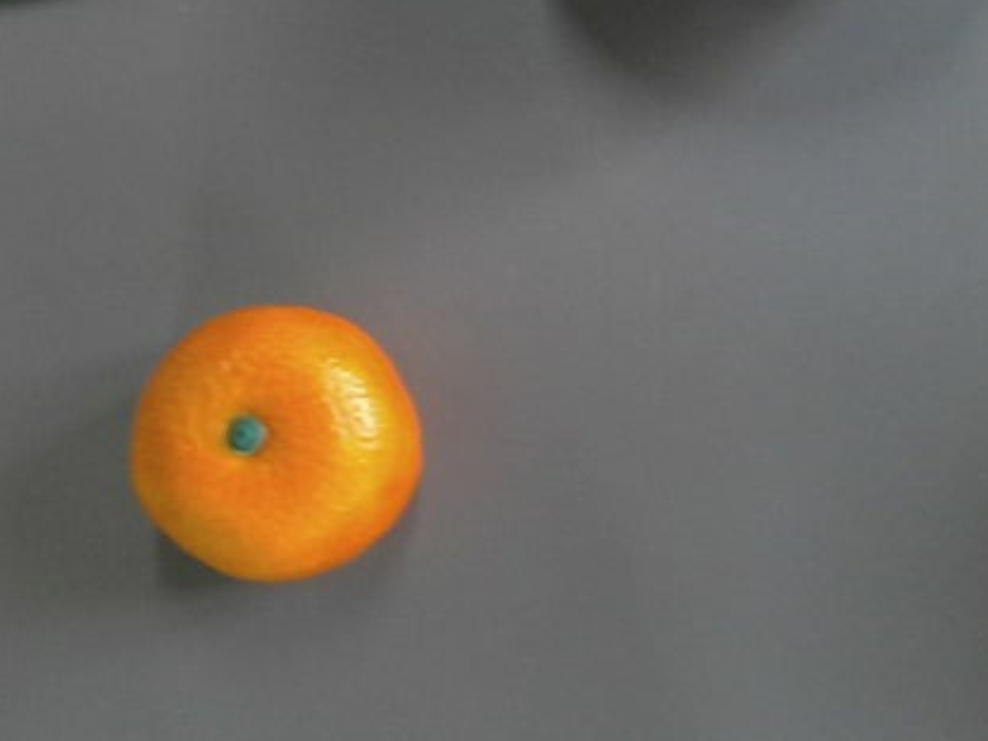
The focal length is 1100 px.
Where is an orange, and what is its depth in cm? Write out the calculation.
Location: (274, 461)
Edges: (176, 542), (375, 343)
Size in the image = sqrt((375 - 176)^2 + (542 - 343)^2) = 281 px
Actual size ≈ 6.8 cm
Depth = focal length * actual size / size in the image = 1100 * 6.8 / 281 = 26.6 cm
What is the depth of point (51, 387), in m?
0.327
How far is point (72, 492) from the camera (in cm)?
32.1
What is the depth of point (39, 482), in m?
0.322
